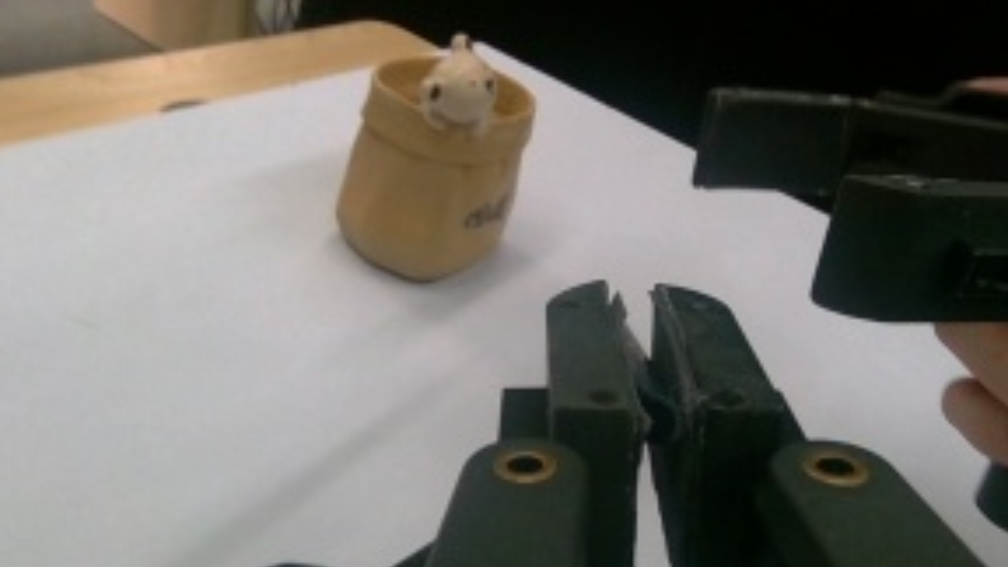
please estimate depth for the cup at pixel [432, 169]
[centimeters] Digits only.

31.4

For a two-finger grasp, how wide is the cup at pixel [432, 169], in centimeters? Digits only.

7.1

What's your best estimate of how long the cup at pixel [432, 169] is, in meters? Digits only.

0.104

